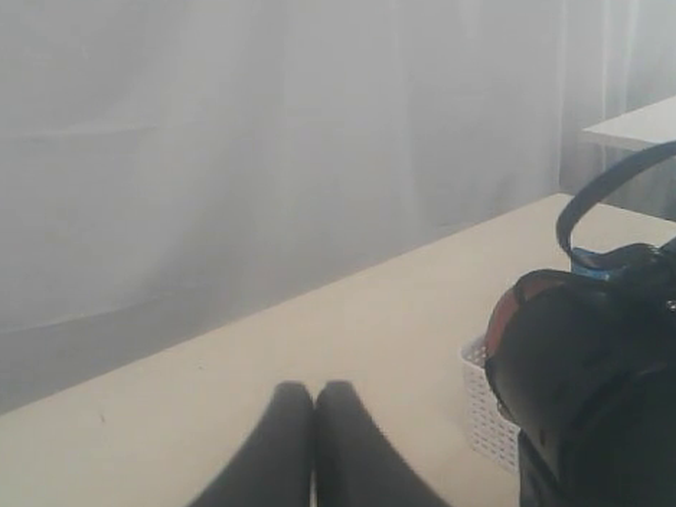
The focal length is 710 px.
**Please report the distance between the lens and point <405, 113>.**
The depth is 47.3 inches.

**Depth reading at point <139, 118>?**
It's 37.6 inches away.

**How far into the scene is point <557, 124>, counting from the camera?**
It's 57.7 inches away.

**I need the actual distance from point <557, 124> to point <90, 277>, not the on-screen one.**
roughly 38.1 inches

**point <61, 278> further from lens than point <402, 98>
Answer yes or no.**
No

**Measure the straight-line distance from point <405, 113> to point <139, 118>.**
I'd say 18.0 inches.

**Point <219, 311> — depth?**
45.0 inches, roughly.

